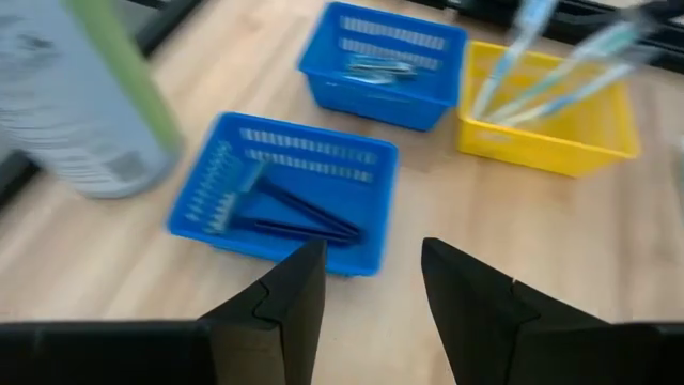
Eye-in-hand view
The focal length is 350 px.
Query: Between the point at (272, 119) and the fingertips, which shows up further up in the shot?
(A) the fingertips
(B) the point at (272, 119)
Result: (B) the point at (272, 119)
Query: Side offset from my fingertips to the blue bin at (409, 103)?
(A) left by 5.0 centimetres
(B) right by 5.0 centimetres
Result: (B) right by 5.0 centimetres
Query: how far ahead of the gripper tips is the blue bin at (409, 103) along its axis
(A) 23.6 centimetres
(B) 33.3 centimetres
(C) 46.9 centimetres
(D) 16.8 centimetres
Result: (A) 23.6 centimetres
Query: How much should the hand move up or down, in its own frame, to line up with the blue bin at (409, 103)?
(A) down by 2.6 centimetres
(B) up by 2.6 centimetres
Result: (B) up by 2.6 centimetres
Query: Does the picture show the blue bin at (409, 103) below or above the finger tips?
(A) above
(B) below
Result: (A) above
